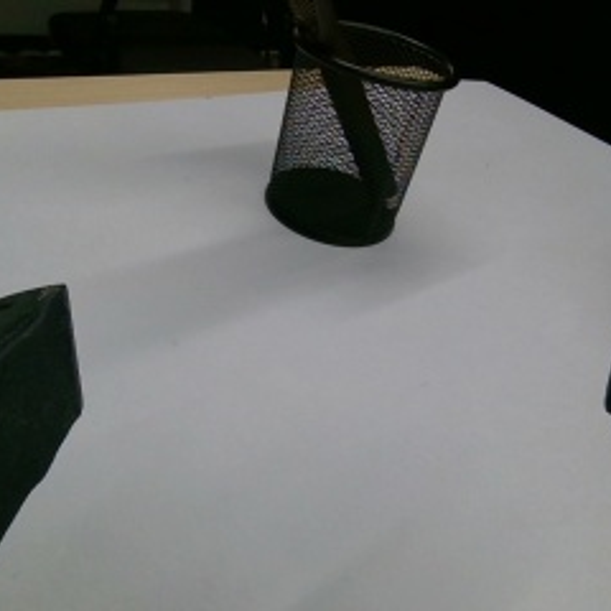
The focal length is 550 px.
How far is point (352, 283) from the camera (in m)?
0.295
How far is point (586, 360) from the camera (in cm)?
29.1
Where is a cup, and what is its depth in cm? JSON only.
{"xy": [355, 131], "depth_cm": 27.6}
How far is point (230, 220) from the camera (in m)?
0.316
